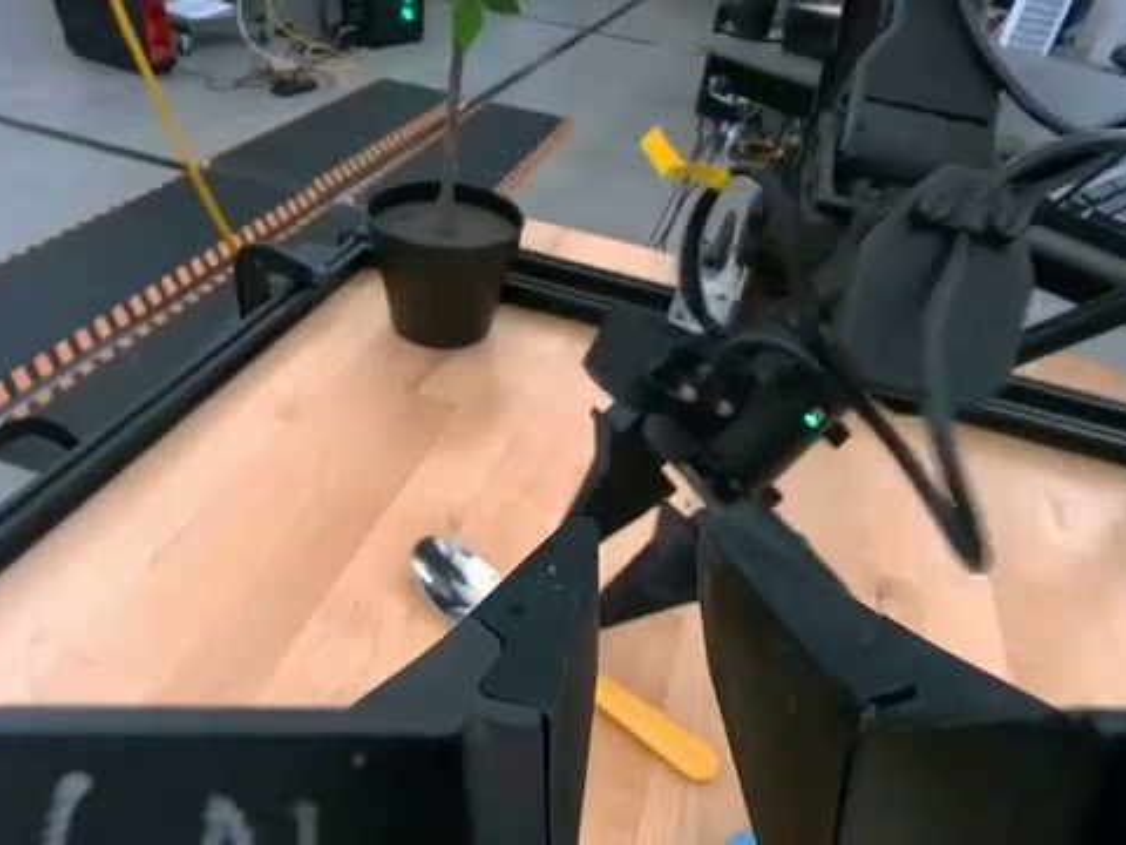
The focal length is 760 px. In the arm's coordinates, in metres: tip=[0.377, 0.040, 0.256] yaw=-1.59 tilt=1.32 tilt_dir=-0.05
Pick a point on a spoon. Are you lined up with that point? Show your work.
Spoon: at (458, 576)
Where the gripper would land if it went straight down: below the picture
Gap right in the picture ≈ -0.045 m
Gap up in the picture ≈ 0.208 m
Picture right, in the arm's axes = (cos(yaw), sin(yaw)) = (cos(-1.59), sin(-1.59)) = (-0.019, -1.000)
Picture up, in the arm's axes = (-sin(yaw), cos(yaw)) = (1.000, -0.019)
Move = gap right × picture right + gap up × picture up = -0.045 × (-0.019, -1.000) + 0.208 × (1.000, -0.019) = (0.209, 0.041) m
New position = tip + move = (0.377, 0.040) + (0.209, 0.041) = (0.586, 0.081) m
Distance to move = √(0.209² + 0.041²) = 0.213 m
Lined up (within 0.02 m)? 0.213 ≥ 0.02, so no
